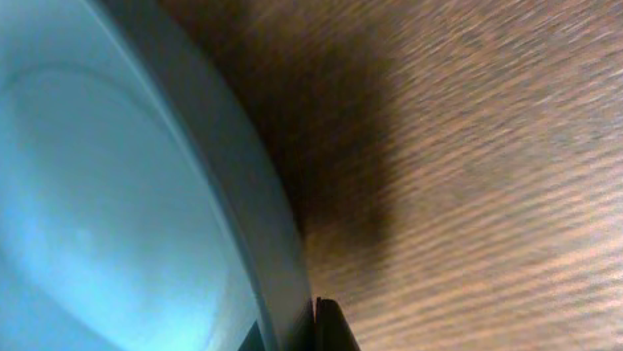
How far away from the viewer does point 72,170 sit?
13.1 centimeters
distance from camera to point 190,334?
13.5 centimeters
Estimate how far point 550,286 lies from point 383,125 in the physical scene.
5.3 centimeters
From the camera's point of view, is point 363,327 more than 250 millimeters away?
No
